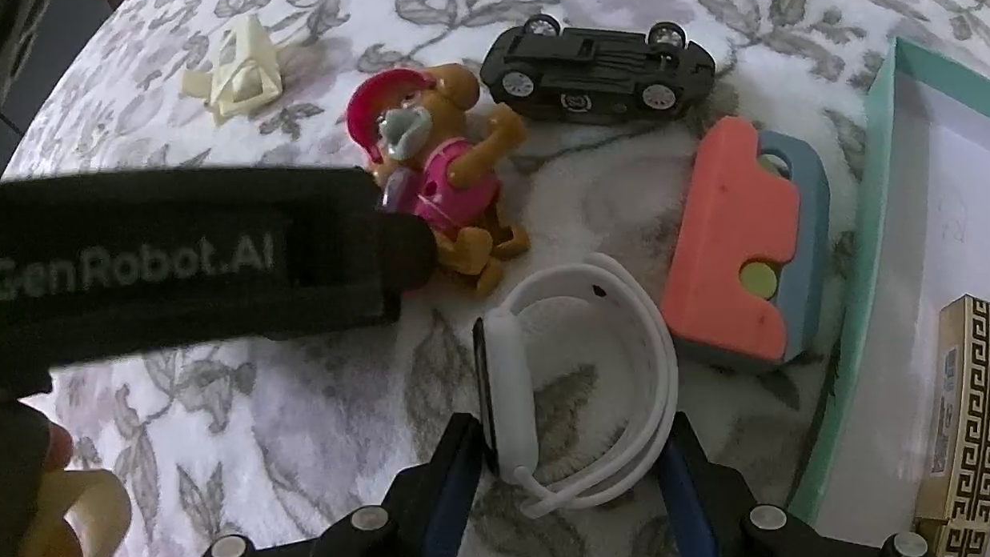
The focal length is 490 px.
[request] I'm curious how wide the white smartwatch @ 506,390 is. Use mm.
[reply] From the image, the width of the white smartwatch @ 506,390 is estimated at 46 millimetres.
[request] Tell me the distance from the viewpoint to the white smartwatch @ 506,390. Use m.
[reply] The depth of the white smartwatch @ 506,390 is 0.109 metres.
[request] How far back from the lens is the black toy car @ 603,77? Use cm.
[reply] The range from the camera to the black toy car @ 603,77 is 14.0 centimetres.
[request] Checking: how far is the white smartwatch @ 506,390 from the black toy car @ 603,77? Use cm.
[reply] A straight line from the white smartwatch @ 506,390 to the black toy car @ 603,77 would be 9.7 centimetres long.
